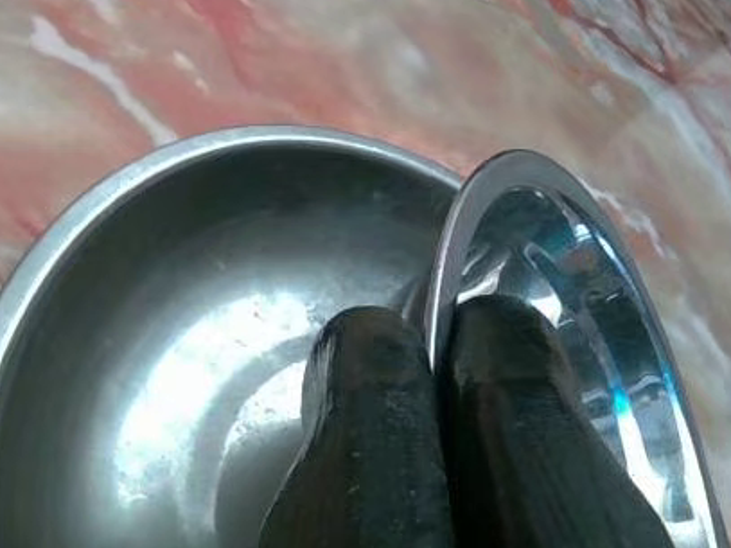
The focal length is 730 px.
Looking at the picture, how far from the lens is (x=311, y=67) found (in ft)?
0.871

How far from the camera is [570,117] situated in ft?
1.198

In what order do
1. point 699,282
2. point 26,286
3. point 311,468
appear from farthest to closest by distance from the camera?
point 699,282, point 26,286, point 311,468

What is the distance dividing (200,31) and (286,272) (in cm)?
10.0

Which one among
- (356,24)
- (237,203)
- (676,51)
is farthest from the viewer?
(676,51)

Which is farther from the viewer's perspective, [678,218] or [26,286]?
[678,218]

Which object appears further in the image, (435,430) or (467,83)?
(467,83)

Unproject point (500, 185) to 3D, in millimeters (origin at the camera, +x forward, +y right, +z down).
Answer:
(133, 24, -16)

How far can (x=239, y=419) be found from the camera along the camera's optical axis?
0.535ft

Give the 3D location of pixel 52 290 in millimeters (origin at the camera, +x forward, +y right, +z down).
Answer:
(127, -54, 3)

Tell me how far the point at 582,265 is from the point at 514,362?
0.104 m

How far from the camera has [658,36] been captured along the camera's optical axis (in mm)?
520

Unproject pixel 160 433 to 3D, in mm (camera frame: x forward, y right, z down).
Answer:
(149, -42, 33)

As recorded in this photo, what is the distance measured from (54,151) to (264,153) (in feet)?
0.185

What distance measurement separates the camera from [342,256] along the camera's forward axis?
20.2 cm

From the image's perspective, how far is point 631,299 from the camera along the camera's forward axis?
0.186 meters

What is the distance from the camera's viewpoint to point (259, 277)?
0.179 meters

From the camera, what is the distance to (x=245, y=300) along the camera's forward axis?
0.175m

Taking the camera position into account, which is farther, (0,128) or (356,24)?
(356,24)

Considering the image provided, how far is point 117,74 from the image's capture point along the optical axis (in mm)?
212

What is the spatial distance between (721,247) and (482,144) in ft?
0.566

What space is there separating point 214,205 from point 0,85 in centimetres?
7.0

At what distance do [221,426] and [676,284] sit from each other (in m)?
0.251
